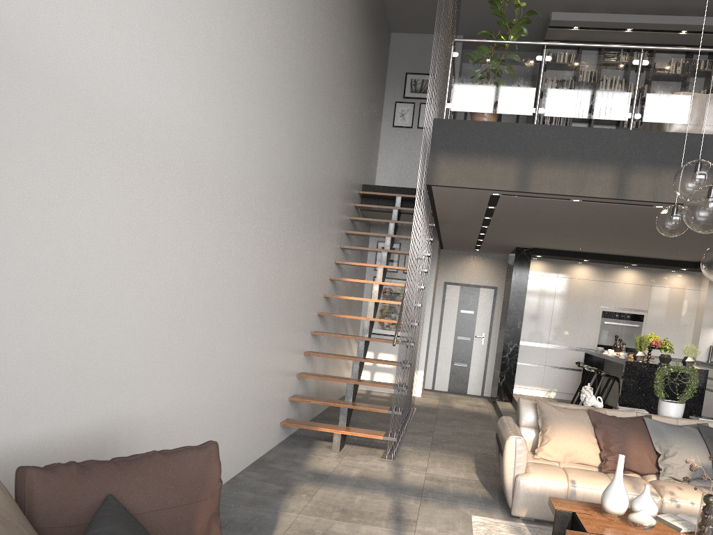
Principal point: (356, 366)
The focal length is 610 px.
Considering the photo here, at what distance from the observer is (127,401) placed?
3.12 meters

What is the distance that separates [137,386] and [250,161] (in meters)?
2.04

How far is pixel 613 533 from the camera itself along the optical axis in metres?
3.41

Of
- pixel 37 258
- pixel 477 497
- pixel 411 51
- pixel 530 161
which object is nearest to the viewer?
pixel 37 258

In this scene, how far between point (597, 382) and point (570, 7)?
17.7 feet

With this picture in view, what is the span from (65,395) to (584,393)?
4427 mm

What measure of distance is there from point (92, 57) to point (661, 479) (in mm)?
4600

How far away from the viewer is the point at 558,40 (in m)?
9.24

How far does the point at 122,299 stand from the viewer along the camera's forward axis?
9.69 ft

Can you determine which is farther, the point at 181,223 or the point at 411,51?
the point at 411,51

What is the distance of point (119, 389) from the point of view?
303 centimetres

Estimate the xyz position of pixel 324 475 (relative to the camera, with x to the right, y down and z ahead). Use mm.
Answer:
(-271, 927, 5204)

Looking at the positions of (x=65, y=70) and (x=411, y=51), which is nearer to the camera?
(x=65, y=70)

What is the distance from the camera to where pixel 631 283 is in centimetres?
991

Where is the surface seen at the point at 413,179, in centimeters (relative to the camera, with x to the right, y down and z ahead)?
(95, -313, 1020)

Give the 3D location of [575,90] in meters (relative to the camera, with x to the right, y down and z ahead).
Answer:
(1.97, -2.48, 5.49)

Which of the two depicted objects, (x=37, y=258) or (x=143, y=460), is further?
(x=37, y=258)

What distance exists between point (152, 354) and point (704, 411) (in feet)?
27.9

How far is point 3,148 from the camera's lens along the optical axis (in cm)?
210

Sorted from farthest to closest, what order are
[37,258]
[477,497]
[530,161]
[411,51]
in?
[411,51]
[530,161]
[477,497]
[37,258]

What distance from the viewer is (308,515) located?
13.8ft

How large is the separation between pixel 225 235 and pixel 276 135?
1288 millimetres

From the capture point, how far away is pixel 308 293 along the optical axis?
6635 millimetres
